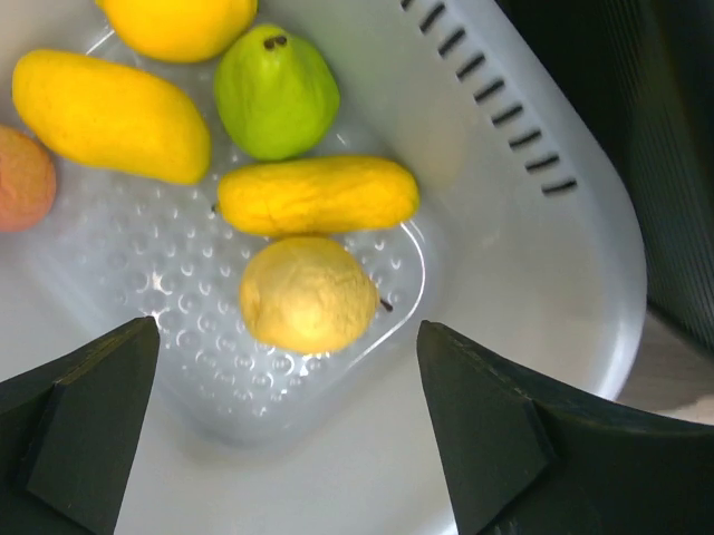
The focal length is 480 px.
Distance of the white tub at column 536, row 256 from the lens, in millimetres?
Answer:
From the viewpoint of this photo, the white tub at column 536, row 256 is 220mm away.
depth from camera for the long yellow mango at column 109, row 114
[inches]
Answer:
The z-distance from the camera to the long yellow mango at column 109, row 114 is 10in.
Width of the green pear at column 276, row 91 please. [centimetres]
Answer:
From the image, the width of the green pear at column 276, row 91 is estimated at 7cm.
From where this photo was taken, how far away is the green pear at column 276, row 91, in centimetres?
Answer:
The camera sees the green pear at column 276, row 91 at a depth of 24cm.
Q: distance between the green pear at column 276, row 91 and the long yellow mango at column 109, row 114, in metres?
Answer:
Straight-line distance, the green pear at column 276, row 91 to the long yellow mango at column 109, row 114: 0.10m.
